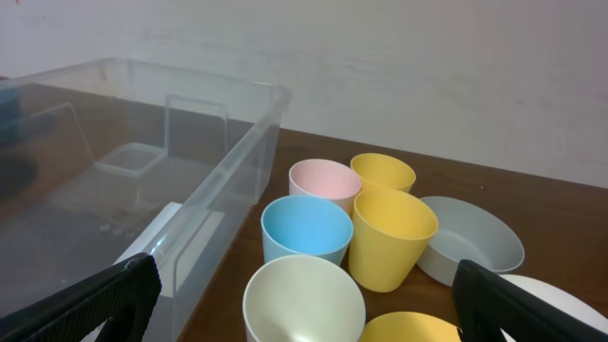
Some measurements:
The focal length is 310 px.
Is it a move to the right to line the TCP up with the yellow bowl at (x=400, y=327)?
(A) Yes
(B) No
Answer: (A)
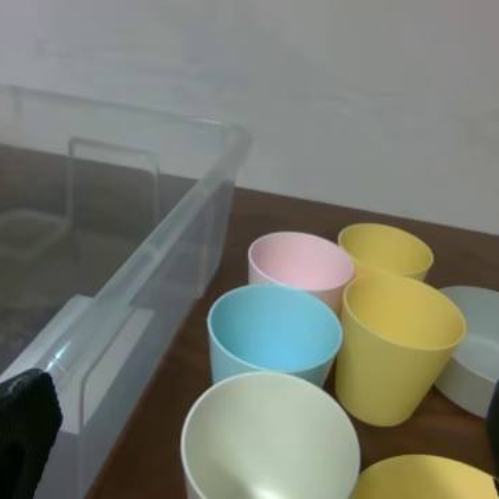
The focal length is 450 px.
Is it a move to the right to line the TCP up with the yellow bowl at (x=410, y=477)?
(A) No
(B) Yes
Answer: (B)
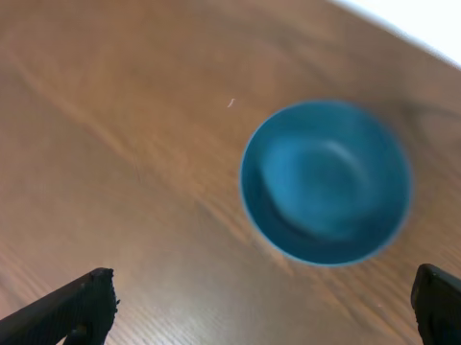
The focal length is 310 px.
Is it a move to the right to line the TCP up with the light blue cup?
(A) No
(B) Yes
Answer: (B)
